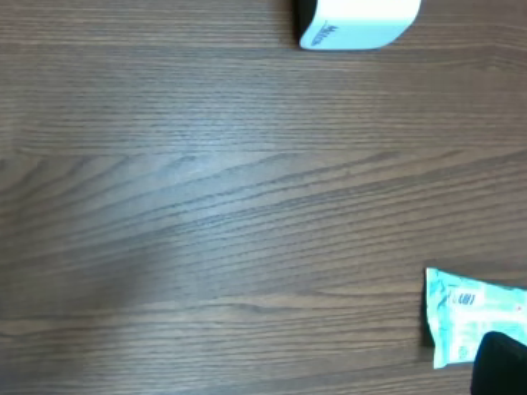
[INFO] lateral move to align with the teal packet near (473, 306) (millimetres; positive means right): 221
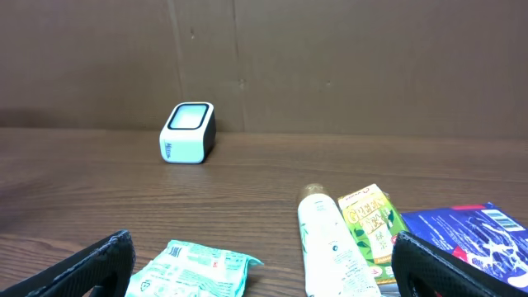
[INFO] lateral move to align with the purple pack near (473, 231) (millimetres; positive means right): 202
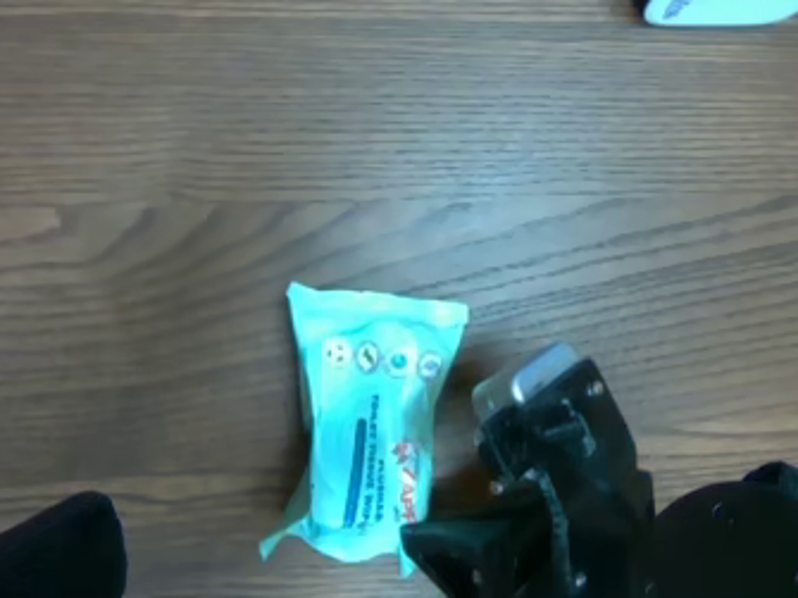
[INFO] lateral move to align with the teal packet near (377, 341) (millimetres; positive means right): -65
